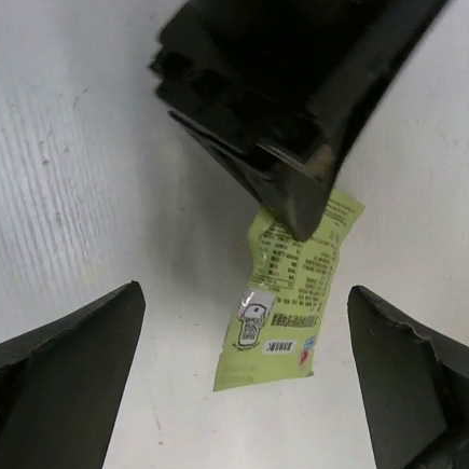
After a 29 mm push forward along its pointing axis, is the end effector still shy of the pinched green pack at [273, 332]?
no
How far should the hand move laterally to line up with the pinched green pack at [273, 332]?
12 mm to the right
